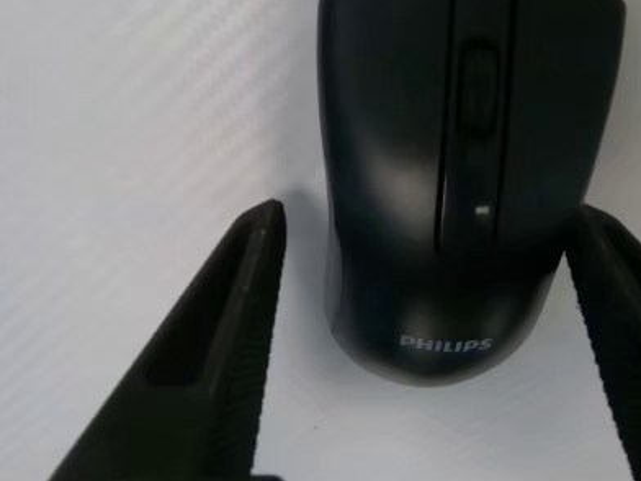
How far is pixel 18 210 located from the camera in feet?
0.480

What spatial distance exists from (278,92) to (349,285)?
0.049 meters

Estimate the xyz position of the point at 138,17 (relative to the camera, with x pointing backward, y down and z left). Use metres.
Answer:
(-0.121, -0.049, 0.040)

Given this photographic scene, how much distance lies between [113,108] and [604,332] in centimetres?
12.0

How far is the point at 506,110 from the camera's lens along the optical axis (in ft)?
0.307

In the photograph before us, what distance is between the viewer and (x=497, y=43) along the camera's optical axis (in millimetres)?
91

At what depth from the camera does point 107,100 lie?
13.0cm

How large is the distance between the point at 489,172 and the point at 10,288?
13.6 cm

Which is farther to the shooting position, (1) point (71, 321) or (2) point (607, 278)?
(1) point (71, 321)

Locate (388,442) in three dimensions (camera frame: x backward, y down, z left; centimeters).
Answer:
(-17.9, 6.9, -2.3)

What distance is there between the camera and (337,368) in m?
0.165

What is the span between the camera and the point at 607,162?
12.8 cm

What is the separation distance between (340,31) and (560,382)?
12.9 centimetres

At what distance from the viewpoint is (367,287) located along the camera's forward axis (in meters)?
0.111

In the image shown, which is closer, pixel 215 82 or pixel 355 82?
pixel 355 82

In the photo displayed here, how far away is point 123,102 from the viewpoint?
0.130 metres

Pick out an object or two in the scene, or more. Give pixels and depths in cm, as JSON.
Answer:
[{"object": "mouse", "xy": [461, 159], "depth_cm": 9.5}]

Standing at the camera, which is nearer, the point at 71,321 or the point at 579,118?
the point at 579,118
